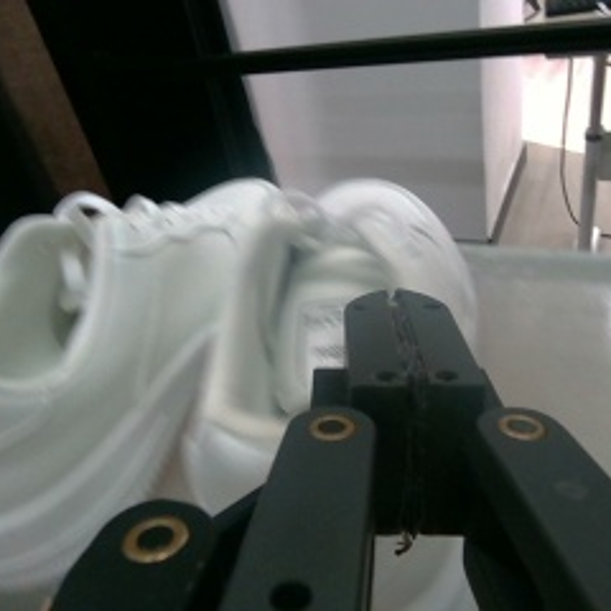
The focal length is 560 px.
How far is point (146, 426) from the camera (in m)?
0.235
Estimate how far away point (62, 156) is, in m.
1.396
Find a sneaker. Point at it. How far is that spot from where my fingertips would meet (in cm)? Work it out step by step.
Where the fingertips would meet: at (388, 337), depth ~ 11.2 cm
Sneaker: at (26, 421), depth ~ 18.5 cm
Ahead = object depth - fingertip depth = 18.5 - 11.2 = 7.3 cm
Right of the fingertips ~ -11.6 cm
Down from the fingertips ~ 3.3 cm
Distance = sqrt(ahead**2 + right**2 + down**2) = sqrt(7.3**2 + (-11.6)**2 + 3.3**2) = 14.1 cm
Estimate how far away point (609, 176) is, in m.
1.552
